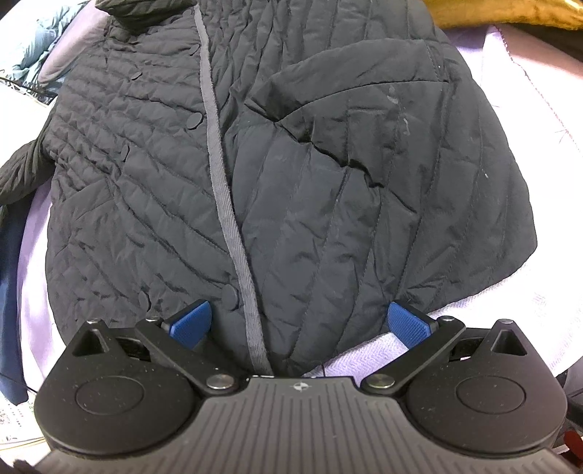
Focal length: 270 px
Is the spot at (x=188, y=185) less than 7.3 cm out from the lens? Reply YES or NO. NO
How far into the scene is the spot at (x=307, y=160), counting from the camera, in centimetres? 14.1 cm
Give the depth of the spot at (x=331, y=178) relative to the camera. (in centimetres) 13.5 cm
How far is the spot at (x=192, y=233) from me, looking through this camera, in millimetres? 149 mm
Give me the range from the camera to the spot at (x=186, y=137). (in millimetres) 167 mm
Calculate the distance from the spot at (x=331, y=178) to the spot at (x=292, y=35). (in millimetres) 109 mm
